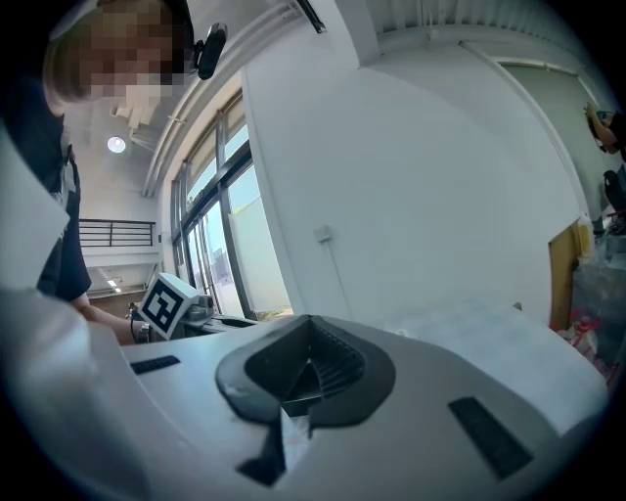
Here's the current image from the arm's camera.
Where along the depth axis is the spot at x=380, y=314, counting from the camera, in millimetres? A rough figure will do. Answer in JSON.
Answer: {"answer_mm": 722}
Looking at this photo, what's the depth of the spot at x=226, y=206, in millimetres? A rough figure will do. Answer in JSON.
Answer: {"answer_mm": 1762}
whats closer to the camera the spot at x=441, y=282 or the spot at x=240, y=193
Answer in JSON.
Answer: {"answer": "spot at x=441, y=282"}
Roughly how far is the spot at x=240, y=193 from the spot at x=226, y=206 in the actual scene, in millimetres? A rough figure will do. Answer in JSON.
Answer: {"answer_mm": 272}
